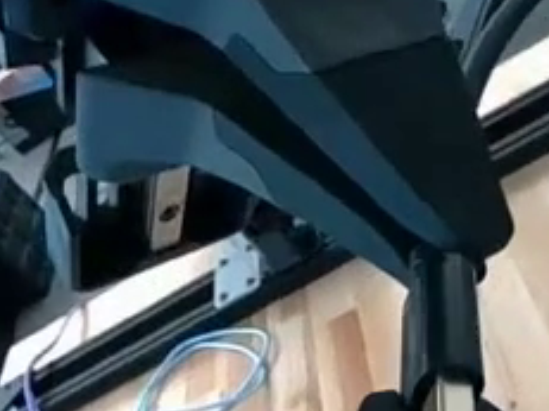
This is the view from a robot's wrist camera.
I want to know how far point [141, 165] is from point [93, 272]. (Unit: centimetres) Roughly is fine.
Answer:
Approximately 6 cm.
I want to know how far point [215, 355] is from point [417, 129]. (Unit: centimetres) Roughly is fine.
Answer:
Approximately 61 cm.
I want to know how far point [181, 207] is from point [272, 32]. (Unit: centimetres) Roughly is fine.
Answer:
Approximately 10 cm.
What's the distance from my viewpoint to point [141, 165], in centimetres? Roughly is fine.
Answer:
Approximately 16 cm.
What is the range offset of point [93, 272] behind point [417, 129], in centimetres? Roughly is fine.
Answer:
Approximately 9 cm.
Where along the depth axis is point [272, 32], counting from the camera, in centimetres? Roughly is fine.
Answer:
Approximately 11 cm.
